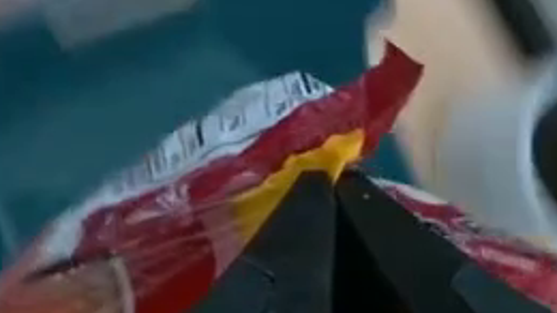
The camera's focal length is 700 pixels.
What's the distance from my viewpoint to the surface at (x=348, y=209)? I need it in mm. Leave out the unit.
91
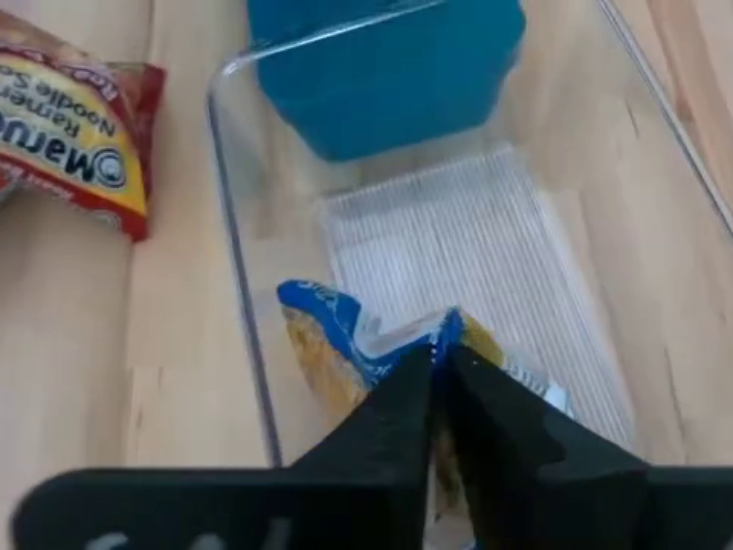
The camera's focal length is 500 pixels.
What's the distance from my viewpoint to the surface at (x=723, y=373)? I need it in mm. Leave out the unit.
217
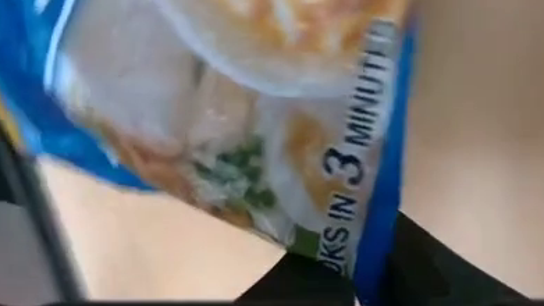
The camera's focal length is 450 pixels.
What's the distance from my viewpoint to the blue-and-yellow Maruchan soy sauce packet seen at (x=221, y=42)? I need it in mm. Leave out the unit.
78
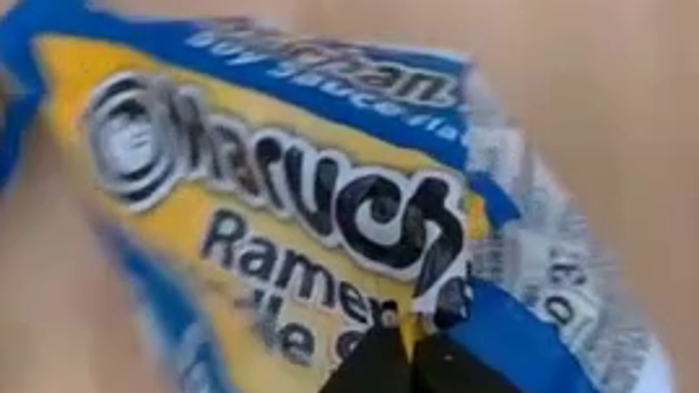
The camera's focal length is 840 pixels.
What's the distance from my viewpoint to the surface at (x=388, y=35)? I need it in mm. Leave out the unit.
180
